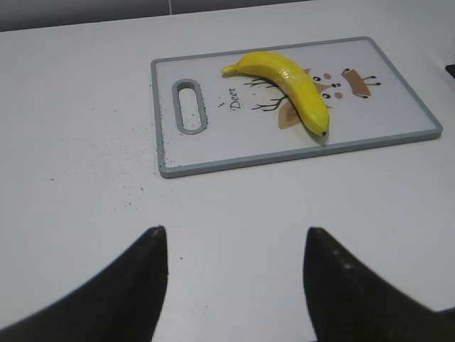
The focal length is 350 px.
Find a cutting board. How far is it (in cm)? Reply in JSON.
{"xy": [218, 122], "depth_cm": 46.0}
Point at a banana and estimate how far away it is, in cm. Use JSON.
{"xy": [271, 65], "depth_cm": 48.6}
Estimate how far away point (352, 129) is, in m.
0.444
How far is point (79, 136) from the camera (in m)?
0.460
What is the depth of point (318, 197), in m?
0.388
